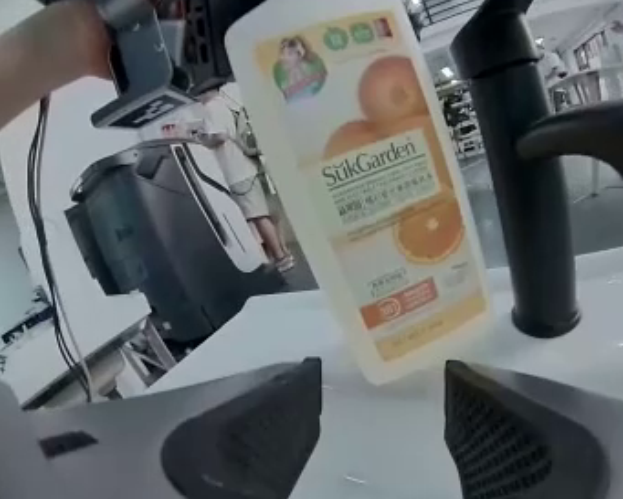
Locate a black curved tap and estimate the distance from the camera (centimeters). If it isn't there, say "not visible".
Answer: [545, 123], 8 centimeters
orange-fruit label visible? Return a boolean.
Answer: true
